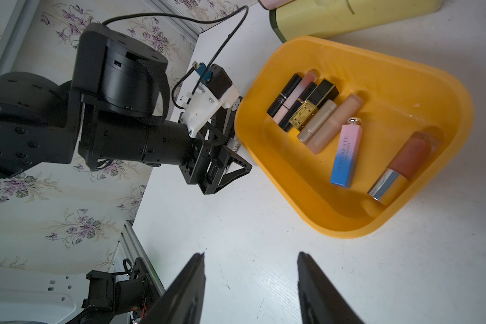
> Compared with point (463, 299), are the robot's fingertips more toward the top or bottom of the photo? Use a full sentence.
The robot's fingertips are nearer the top of the photo than point (463, 299).
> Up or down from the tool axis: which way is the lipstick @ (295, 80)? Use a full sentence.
In the gripper's own frame, the vertical direction toward the lipstick @ (295, 80) is up.
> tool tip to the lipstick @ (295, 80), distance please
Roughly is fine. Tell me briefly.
Straight-line range from the fingertips to the lipstick @ (295, 80): 0.28 meters.
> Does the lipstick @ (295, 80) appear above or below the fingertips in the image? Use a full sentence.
The lipstick @ (295, 80) appears above the fingertips in the image.
